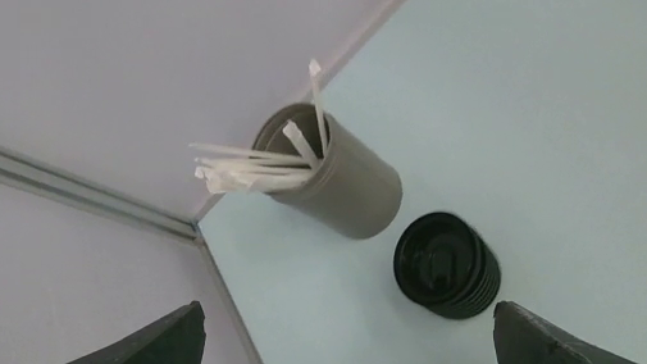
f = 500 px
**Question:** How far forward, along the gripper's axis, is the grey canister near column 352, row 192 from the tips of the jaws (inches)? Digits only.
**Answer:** 12.2

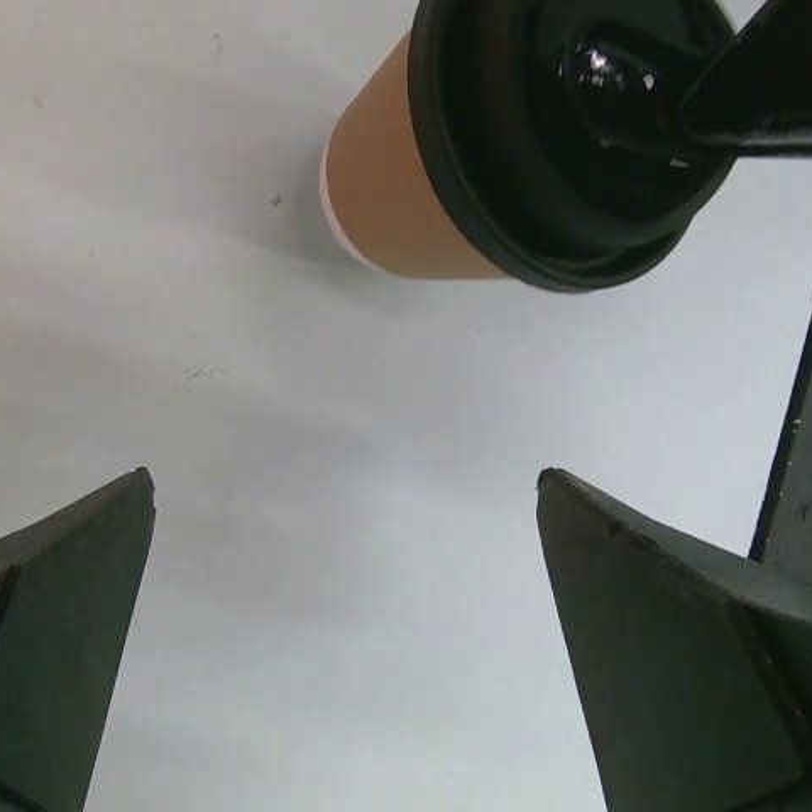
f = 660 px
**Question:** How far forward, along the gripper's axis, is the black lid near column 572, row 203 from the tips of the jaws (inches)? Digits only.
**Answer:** 1.6

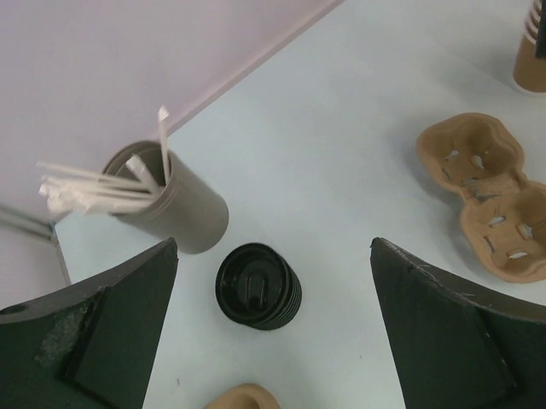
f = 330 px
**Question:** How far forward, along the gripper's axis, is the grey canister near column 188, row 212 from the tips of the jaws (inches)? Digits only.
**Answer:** 7.2

